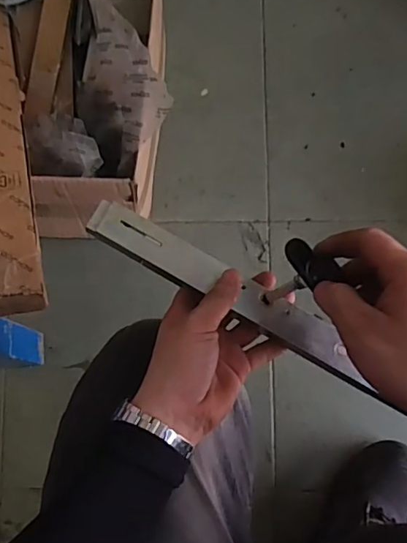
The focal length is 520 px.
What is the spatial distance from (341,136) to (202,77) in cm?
24.3

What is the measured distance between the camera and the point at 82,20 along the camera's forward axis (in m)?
0.739

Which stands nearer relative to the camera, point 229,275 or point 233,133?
point 229,275

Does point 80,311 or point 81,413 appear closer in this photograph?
point 81,413

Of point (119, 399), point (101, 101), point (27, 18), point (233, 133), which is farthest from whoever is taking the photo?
point (233, 133)

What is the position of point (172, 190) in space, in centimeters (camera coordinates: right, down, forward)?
(-5.1, -12.5, 84.4)

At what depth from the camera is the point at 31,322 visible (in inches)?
30.18

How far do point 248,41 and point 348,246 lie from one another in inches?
25.67

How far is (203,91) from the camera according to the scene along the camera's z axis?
0.884 meters

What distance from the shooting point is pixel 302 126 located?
0.880m

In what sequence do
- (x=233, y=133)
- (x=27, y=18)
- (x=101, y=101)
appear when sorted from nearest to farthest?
1. (x=101, y=101)
2. (x=27, y=18)
3. (x=233, y=133)

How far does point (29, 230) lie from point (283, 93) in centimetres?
52.4

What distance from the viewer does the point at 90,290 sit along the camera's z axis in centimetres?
80.4

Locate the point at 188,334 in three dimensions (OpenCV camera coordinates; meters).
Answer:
(-0.012, 0.047, 0.378)

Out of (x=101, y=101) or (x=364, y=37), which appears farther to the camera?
(x=364, y=37)

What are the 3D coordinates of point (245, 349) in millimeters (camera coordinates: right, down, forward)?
(35, 68, 444)

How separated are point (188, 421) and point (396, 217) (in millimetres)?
594

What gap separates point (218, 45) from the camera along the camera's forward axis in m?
0.908

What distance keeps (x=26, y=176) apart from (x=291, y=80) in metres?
0.495

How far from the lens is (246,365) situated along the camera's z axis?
434 mm

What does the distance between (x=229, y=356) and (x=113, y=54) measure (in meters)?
0.417

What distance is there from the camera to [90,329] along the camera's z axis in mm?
805

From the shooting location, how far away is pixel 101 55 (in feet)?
2.216
